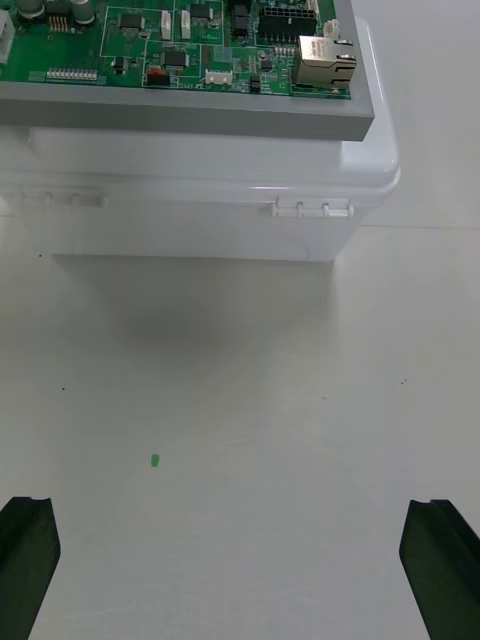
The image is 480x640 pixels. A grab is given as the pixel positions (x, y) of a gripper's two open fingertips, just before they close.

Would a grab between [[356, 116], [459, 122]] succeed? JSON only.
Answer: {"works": false, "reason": "misses"}

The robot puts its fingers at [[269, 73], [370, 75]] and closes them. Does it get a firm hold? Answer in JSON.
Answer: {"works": true}

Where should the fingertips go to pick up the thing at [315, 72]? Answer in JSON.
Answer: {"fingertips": [[275, 68], [364, 75]]}

